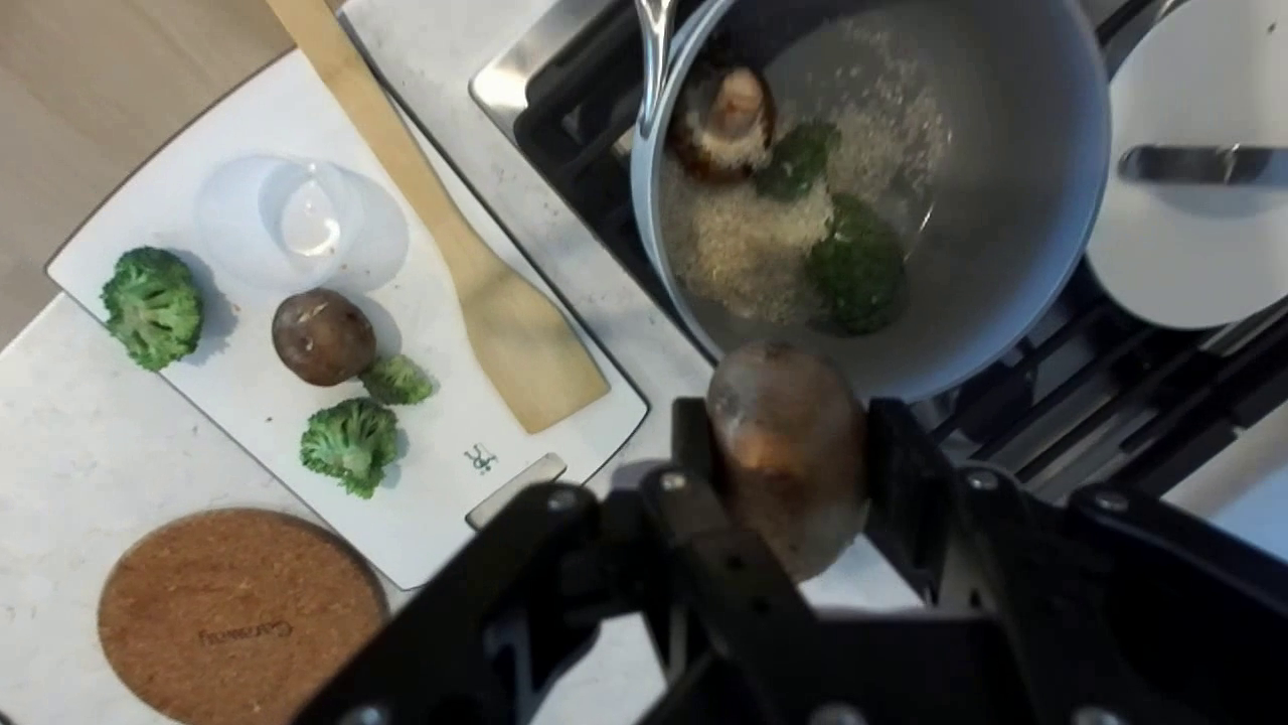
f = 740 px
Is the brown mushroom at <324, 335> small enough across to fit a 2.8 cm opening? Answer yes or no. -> no
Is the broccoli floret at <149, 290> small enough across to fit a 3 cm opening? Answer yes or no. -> no
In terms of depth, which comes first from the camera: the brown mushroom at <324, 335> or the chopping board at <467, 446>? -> The brown mushroom is in front.
